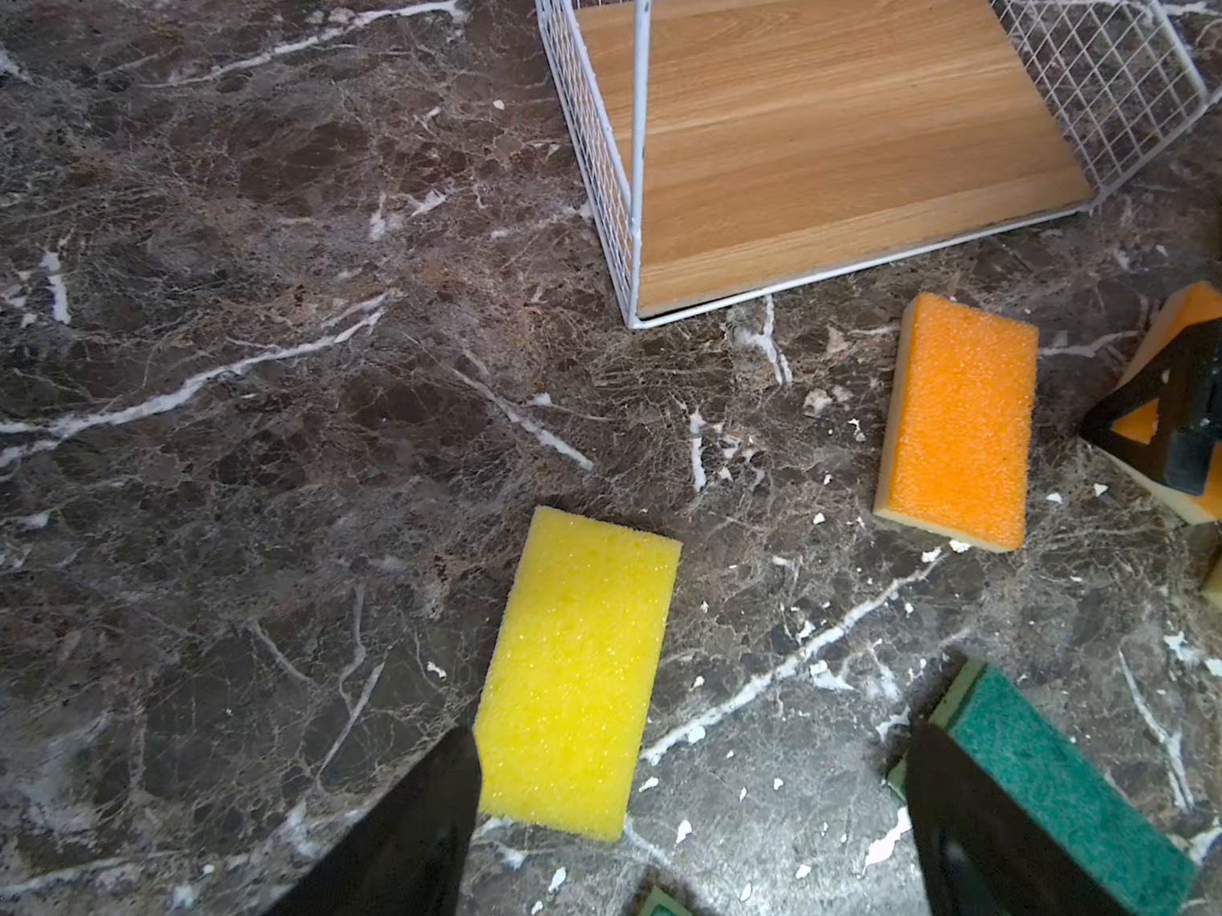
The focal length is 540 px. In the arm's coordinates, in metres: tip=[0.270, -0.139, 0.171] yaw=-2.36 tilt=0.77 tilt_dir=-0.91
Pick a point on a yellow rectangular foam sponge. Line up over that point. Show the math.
Yellow rectangular foam sponge: pixel (584, 621)
Spot straight below the gripper: (645, 680)
Offset right in the image ~ -0.026 m
Offset up in the image ~ 0.023 m
Image right, in the arm's axes = (cos(yaw), sin(yaw)) = (cos(-2.36), sin(-2.36)) = (-0.710, -0.704)
Image up, in the arm's axes = (-sin(yaw), cos(yaw)) = (0.704, -0.710)
Move = offset right * image right + offset up * image up = -0.026 * (-0.710, -0.704) + 0.023 * (0.704, -0.710) = (0.035, 0.002) m
Goal = tip + move = (0.270, -0.139) + (0.035, 0.002) = (0.305, -0.137) m
Distance to move = sqrt(0.035**2 + 0.002**2) = 0.035 m
Lined up before the move (within 0.02 m)? 0.035 >= 0.02, so no
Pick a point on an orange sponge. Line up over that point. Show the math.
Orange sponge: pixel (962, 398)
Spot straight below the gripper: (645, 680)
Offset right in the image ~ 0.162 m
Offset up in the image ~ 0.125 m
Image right, in the arm's axes = (cos(yaw), sin(yaw)) = (cos(-2.36), sin(-2.36)) = (-0.710, -0.704)
Image up, in the arm's axes = (-sin(yaw), cos(yaw)) = (0.704, -0.710)
Move = offset right * image right + offset up * image up = 0.162 * (-0.710, -0.704) + 0.125 * (0.704, -0.710) = (-0.027, -0.203) m
Goal = tip + move = (0.270, -0.139) + (-0.027, -0.203) = (0.243, -0.342) m
Distance to move = sqrt((-0.027)**2 + (-0.203)**2) = 0.205 m
Lined up before the move (within 0.02 m)? 0.205 >= 0.02, so no
